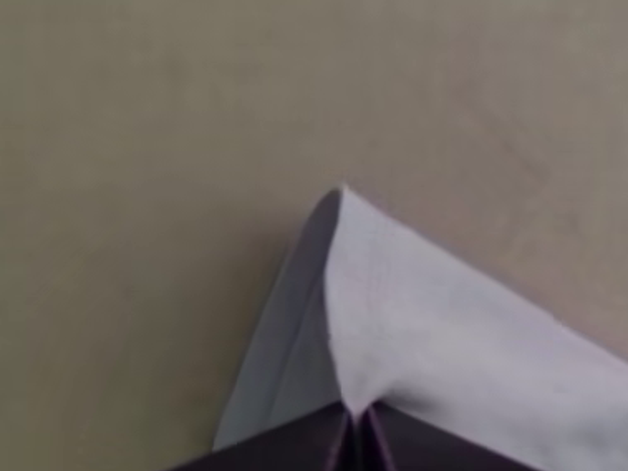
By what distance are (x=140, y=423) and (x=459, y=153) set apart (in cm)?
15.4

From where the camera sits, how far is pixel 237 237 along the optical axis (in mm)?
190

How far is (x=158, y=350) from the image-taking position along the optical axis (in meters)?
0.180

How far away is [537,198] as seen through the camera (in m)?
0.228

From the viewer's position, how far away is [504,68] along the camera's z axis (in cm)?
22.6

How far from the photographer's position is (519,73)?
228 millimetres

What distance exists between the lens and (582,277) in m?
0.234

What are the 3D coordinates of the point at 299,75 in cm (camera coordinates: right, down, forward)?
(-0.6, -5.7, 19.9)

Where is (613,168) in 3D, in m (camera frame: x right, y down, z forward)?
(0.141, -0.034, 0.243)

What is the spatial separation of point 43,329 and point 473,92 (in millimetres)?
183

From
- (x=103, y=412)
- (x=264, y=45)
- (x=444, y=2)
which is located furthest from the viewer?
(x=444, y=2)

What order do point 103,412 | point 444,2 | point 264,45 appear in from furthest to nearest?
point 444,2
point 264,45
point 103,412

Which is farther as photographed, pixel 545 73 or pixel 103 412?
pixel 545 73

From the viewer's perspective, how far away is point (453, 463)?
0.066 m

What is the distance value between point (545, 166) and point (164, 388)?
17.6cm

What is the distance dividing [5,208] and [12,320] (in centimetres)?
3.6

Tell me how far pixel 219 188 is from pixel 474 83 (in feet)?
0.366

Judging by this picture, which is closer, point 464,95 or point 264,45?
point 264,45

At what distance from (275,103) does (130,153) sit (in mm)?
53

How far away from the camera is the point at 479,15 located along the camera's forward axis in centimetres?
22.4

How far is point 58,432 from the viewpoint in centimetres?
16.8

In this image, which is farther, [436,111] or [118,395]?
[436,111]

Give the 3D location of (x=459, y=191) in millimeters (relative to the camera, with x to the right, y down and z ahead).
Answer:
(56, -17, 216)
